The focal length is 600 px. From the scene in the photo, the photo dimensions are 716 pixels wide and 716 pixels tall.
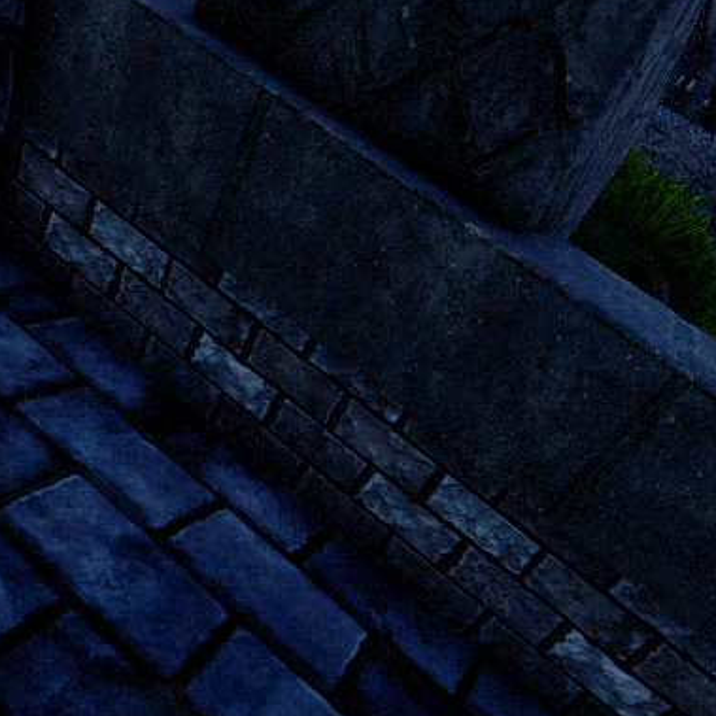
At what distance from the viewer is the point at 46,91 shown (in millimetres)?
2167

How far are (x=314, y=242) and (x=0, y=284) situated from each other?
47.1 inches

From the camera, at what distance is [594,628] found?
5.49 ft

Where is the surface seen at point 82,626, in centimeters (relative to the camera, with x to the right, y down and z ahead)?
(-64, 62, 133)

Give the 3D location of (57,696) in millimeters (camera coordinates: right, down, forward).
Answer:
(-628, 708, 1180)

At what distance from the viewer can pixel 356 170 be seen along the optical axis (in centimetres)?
173

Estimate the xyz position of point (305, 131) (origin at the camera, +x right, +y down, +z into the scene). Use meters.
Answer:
(-0.15, -0.61, 1.77)

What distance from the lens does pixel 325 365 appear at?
1.90 m

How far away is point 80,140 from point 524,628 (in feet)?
7.07

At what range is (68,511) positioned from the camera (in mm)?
1546

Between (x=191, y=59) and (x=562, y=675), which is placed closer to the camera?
(x=562, y=675)

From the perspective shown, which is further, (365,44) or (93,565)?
(365,44)

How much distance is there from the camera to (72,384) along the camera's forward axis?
6.61 feet

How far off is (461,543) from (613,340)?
0.75m

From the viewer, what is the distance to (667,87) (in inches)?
1456

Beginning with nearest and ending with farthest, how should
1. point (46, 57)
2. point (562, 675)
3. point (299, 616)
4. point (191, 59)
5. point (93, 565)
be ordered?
1. point (93, 565)
2. point (299, 616)
3. point (562, 675)
4. point (191, 59)
5. point (46, 57)

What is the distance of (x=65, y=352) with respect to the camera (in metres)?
2.11

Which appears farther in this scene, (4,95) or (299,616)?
(4,95)

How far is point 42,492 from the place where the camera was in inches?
61.3

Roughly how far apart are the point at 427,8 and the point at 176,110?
2.59ft

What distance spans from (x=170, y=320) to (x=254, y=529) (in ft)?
2.64

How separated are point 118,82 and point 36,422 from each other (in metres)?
1.09

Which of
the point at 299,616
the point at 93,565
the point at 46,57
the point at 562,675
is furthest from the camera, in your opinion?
the point at 46,57
